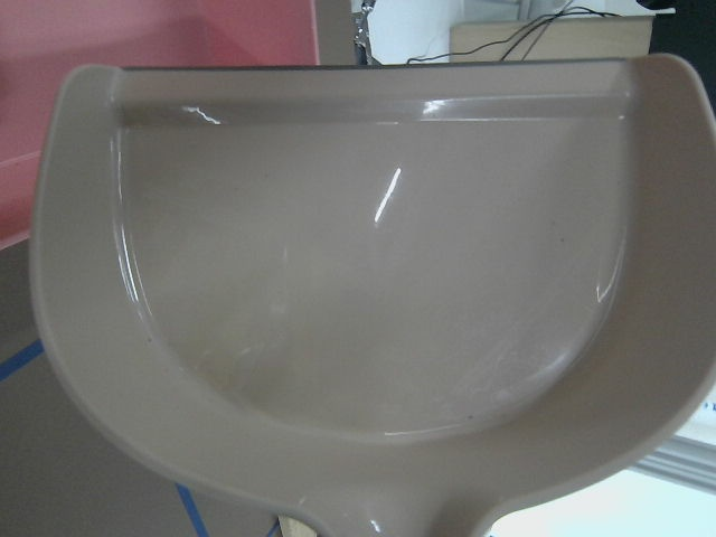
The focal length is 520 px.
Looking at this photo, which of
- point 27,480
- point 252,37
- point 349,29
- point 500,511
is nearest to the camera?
point 500,511

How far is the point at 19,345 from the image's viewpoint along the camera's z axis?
324mm

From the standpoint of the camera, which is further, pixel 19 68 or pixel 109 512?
pixel 109 512

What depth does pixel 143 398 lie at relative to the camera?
186 mm

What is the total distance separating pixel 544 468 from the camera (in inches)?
6.94

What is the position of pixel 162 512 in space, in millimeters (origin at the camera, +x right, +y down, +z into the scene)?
(-185, 228, 490)

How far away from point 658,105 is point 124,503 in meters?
0.479

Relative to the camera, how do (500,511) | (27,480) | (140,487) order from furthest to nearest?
(140,487) > (27,480) > (500,511)

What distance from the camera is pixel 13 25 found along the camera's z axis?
0.914 feet

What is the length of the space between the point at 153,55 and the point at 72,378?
260 millimetres

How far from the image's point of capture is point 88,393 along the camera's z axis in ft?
0.579

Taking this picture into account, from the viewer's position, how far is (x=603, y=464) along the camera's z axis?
0.172 m

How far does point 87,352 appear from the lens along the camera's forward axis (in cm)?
18.6

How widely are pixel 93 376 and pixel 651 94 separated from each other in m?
0.241

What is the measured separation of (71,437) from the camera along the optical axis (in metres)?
0.380

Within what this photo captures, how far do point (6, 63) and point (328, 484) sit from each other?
0.917 feet

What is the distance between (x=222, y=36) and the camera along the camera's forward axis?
1.309ft

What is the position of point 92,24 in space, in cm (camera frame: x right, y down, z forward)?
(-16.1, -15.0, 31.4)

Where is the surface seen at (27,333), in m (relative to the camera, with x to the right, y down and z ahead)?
(-0.209, 0.039, 0.327)

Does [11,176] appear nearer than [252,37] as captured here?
Yes

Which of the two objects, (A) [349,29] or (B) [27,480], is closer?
(B) [27,480]

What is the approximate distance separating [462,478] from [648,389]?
0.076m
